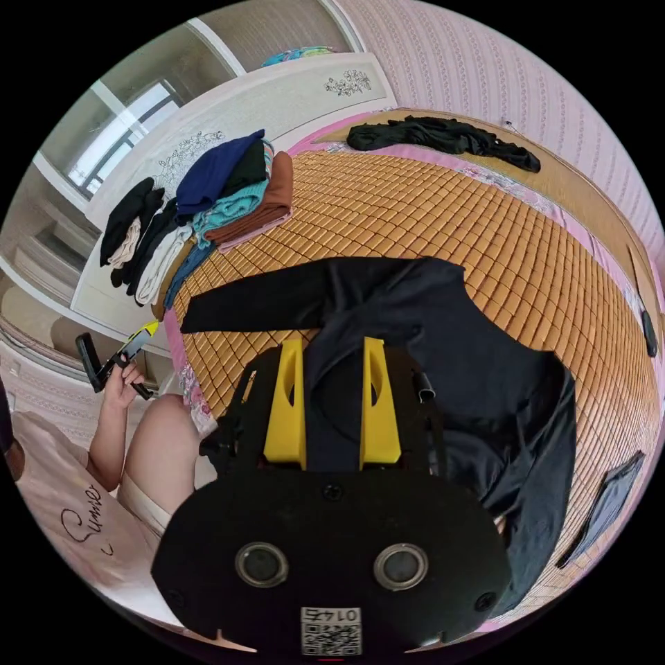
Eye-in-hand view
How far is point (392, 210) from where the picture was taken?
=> roughly 366 millimetres
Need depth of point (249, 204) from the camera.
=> roughly 374 millimetres
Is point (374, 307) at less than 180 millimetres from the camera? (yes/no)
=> no
